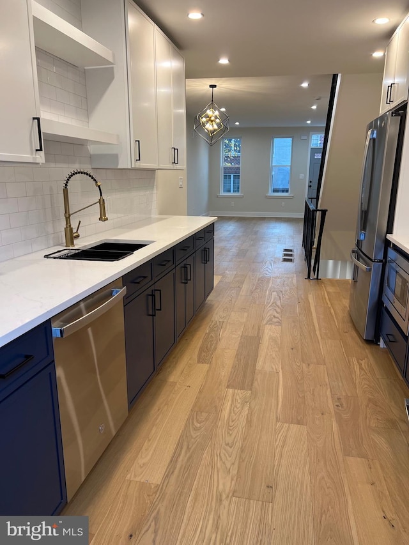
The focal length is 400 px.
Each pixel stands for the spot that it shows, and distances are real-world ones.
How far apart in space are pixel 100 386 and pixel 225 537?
759 mm

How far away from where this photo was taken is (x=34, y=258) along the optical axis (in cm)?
205

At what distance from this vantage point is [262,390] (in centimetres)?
255

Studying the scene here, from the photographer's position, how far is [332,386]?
2609 millimetres

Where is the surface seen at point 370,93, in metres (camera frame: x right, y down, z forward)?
(2.04, -2.19, 4.86)

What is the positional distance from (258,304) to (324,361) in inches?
52.5

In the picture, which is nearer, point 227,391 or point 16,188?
point 16,188

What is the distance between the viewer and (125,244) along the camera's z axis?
263 cm

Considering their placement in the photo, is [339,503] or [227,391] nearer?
[339,503]

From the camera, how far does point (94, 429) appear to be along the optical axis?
1.68 meters

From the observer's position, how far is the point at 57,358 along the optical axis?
1385 millimetres

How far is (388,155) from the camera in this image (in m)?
2.84

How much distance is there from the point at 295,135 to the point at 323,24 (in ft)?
29.6

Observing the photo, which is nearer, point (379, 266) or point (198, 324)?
point (379, 266)

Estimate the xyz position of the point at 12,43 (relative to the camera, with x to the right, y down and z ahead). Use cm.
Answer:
(-75, -90, 156)

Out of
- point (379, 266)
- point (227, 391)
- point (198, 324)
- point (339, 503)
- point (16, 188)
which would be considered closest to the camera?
point (339, 503)

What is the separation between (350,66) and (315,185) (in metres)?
7.38

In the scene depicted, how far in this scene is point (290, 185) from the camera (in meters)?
12.2

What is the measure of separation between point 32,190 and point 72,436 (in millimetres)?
1312

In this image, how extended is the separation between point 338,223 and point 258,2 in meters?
4.44

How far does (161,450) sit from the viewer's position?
6.46 feet

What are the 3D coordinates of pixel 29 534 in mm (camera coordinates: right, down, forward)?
(-555, 832, 1262)

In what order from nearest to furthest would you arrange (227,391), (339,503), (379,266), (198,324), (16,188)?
(339,503) → (16,188) → (227,391) → (379,266) → (198,324)
